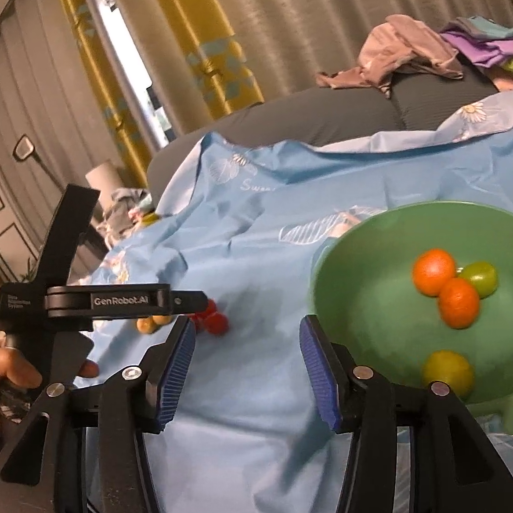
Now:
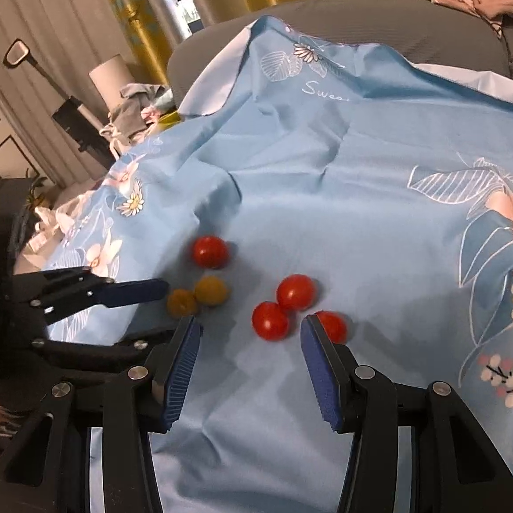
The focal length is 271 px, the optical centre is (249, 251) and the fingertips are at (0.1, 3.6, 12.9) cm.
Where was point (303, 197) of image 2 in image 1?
[221, 261]
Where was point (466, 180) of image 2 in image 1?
[319, 224]
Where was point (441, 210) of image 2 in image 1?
[302, 250]
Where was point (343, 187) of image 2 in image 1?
[242, 250]
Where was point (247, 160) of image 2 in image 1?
[194, 243]
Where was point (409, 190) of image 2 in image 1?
[281, 242]
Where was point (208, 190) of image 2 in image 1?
[165, 263]
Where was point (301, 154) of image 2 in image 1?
[223, 234]
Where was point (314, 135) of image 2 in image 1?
[231, 220]
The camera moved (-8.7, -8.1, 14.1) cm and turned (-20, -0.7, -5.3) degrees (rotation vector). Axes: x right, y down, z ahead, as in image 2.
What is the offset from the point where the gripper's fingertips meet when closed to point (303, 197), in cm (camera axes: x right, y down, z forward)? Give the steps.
In image 1: (221, 261)
Lens distortion: small
Corrected for the turn = (221, 261) rotated by (20, 0.7, 5.3) degrees = (227, 161)
Parallax in x = 227 − 303 = -76 px
Pixels from centre = 227 − 249 = -22 px
Depth = (focal length × move right − pixels from centre × move ahead) / parallax = (271 × (-8.7) − (-22) × 14.1) / (-76) = (-2357.7 − (-310.2)) / (-76) = -2047.5 / (-76) = 26.9 cm
Right of the camera ≈ 5.6 cm
Down from the camera ≈ -5.5 cm
From the fingertips = (right, down, depth) − fingertips = (5.6, -5.5, 26.9) − (0.1, 3.6, 12.9) = (5.5, -9.1, 14.0) cm
Between the fingers? no
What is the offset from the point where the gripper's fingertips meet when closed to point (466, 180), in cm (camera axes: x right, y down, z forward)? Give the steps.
In image 1: (319, 224)
Lens distortion: too large to triangulate
Depth ≈ 17.7 cm
Right of the camera ≈ 19.3 cm
Down from the camera ≈ -6.3 cm
From the fingertips = (right, down, depth) − fingertips = (19.3, -6.3, 17.7) − (0.1, 3.6, 12.9) = (19.2, -9.9, 4.8) cm
Between the fingers? no
